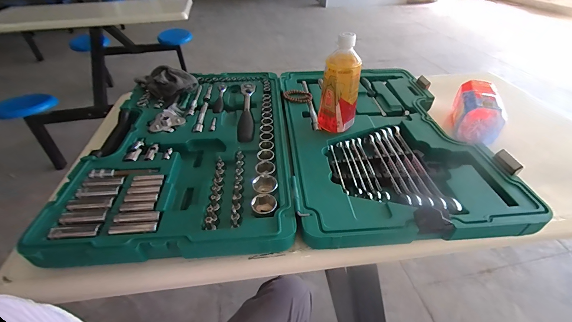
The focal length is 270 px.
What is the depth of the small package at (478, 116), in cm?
61.1
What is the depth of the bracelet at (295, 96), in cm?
67.0
